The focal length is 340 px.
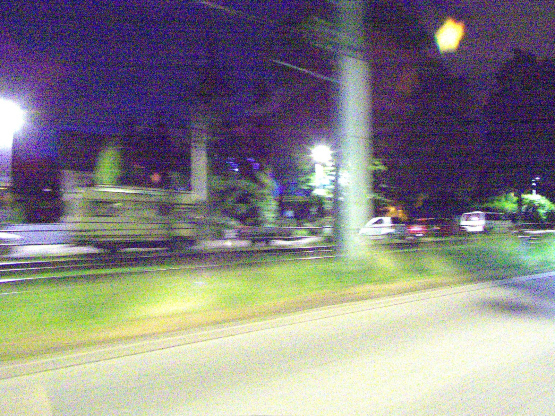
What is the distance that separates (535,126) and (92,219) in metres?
30.4

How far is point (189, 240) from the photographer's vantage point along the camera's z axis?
13.6m

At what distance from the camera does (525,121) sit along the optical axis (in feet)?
87.7

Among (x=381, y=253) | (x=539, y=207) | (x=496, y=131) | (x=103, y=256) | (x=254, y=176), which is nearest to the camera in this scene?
(x=381, y=253)

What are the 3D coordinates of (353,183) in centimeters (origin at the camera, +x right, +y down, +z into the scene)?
(149, -47, 678)

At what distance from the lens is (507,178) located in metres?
29.0

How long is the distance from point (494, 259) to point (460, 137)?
1289 inches

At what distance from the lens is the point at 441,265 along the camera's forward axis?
7.82 m

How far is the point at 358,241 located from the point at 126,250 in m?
8.98

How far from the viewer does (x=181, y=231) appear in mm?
14650

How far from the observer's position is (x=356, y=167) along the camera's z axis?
6.82 metres

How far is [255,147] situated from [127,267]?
1922 cm

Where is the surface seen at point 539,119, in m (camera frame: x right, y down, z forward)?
(19.65, -6.43, 26.59)

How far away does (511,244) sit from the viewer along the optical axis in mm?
9829

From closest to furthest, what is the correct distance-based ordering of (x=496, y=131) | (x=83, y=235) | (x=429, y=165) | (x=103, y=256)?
(x=103, y=256)
(x=83, y=235)
(x=496, y=131)
(x=429, y=165)

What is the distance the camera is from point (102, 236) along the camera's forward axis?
501 inches

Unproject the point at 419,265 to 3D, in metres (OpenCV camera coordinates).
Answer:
(3.00, 1.17, 7.37)

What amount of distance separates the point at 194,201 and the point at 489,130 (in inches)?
1093

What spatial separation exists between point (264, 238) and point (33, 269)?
9.92 m

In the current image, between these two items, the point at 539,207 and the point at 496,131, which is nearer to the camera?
the point at 496,131

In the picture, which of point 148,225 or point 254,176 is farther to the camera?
point 254,176

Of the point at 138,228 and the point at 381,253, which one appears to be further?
the point at 138,228

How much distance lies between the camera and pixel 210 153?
70.6 feet
